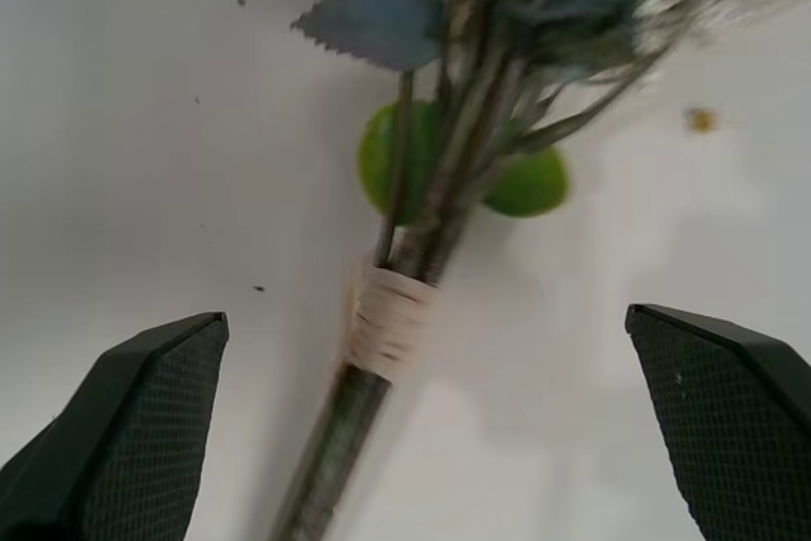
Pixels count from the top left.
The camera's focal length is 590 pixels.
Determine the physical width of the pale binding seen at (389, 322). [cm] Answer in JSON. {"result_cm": 1.8}
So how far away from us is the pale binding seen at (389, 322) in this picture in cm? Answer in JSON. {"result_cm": 13.3}
